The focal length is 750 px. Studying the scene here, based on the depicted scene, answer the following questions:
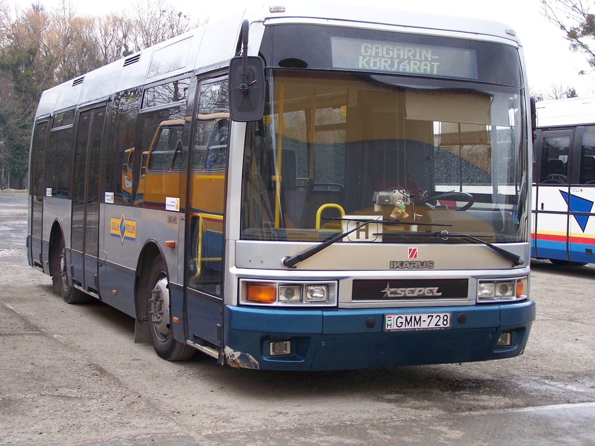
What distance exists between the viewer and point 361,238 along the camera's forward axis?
5435 mm

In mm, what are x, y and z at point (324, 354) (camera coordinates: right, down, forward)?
(195, 947, 5379)

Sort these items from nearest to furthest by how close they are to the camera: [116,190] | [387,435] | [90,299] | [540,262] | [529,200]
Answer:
[387,435] < [529,200] < [116,190] < [90,299] < [540,262]

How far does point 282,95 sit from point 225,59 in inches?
29.7

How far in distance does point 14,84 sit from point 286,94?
60120 mm

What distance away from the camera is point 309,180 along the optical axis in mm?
5354

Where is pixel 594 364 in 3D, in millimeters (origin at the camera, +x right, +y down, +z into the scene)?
(2907, 1382, 7367)

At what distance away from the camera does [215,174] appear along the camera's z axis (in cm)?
570

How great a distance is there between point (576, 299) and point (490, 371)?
562cm

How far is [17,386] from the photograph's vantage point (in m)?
5.93

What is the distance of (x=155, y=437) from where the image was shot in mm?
4750

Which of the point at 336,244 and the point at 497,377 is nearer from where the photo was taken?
the point at 336,244

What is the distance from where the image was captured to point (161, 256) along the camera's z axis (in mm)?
6783

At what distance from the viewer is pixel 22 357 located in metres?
6.92

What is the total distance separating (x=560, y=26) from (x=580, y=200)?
780 inches

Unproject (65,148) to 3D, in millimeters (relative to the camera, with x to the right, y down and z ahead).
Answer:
(-3185, -1025, 10186)

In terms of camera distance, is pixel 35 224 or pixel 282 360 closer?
pixel 282 360

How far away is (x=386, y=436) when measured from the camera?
4883mm

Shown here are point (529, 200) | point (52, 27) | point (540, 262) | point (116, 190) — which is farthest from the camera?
point (52, 27)

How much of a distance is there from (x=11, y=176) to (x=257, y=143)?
224 ft

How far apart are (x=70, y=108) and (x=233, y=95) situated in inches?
222

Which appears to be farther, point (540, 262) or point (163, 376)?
point (540, 262)

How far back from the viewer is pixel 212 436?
188 inches
